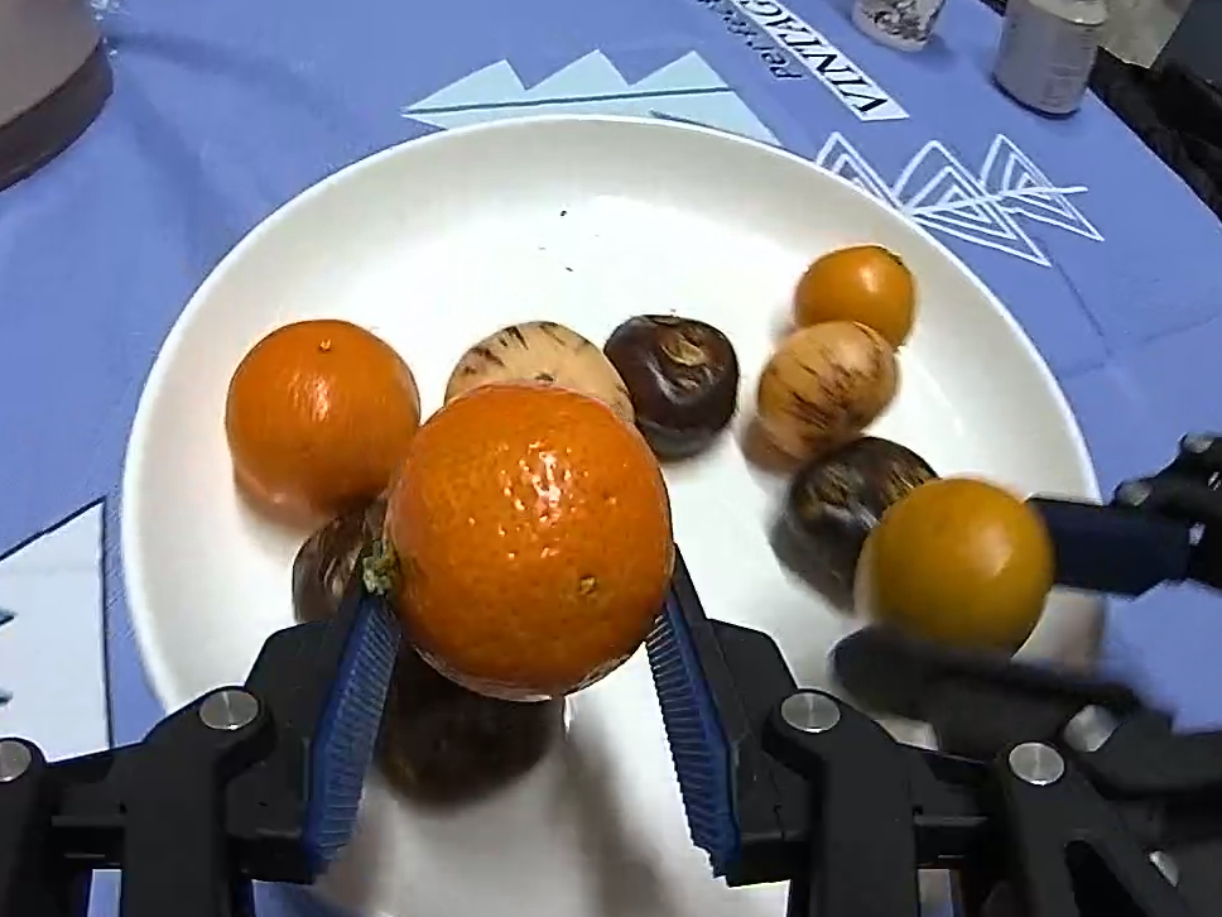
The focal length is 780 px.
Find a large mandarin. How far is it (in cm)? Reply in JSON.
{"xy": [529, 538], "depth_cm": 9.3}
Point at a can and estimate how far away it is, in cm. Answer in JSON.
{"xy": [1053, 34], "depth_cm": 35.0}
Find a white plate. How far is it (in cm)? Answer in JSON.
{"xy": [520, 188], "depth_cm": 26.3}
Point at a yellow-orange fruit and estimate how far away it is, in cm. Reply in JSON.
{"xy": [958, 563], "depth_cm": 11.3}
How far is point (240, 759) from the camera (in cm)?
7.0
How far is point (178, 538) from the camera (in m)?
0.165
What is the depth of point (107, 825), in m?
0.062
